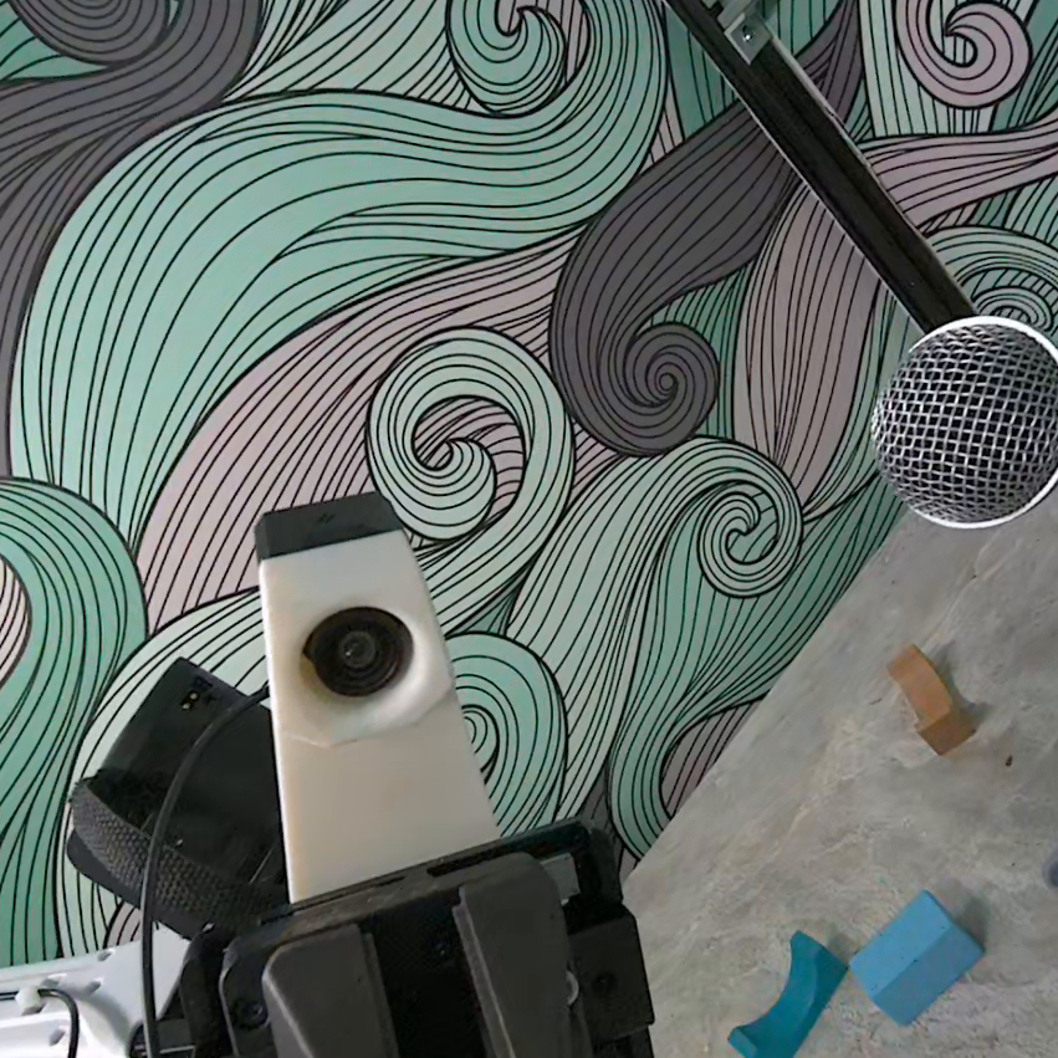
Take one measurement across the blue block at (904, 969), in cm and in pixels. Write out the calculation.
Real size ≈ 5.3 cm
Edges: (873, 999), (954, 922)
Size in the image = √((954 − 873)² + (999 − 922)²) = 112 px
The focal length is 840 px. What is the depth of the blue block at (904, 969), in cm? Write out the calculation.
Distance from the camera = focal length × real size / size in the image = 840 × 5.3 / 112 = 39.8 cm
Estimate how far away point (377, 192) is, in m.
0.60
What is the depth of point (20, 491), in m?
0.57
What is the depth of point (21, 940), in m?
0.62
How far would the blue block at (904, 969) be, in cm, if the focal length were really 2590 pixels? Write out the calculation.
Distance from the camera = focal length × real size / size in the image = 2590 × 5.3 / 112 = 122.6 cm
